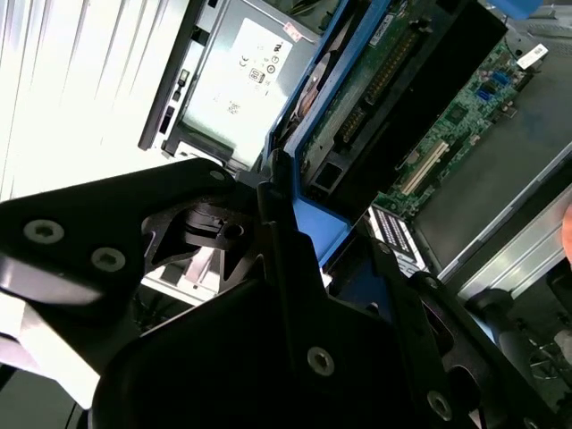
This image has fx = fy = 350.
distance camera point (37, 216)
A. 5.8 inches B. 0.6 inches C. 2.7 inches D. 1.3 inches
C
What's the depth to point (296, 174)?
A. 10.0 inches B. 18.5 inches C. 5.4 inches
C
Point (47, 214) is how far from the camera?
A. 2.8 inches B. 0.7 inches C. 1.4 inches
A
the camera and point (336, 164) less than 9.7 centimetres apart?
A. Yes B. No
B
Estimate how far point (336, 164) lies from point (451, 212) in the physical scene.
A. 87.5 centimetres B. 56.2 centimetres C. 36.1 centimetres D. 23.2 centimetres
C
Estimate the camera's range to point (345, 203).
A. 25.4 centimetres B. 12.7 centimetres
B
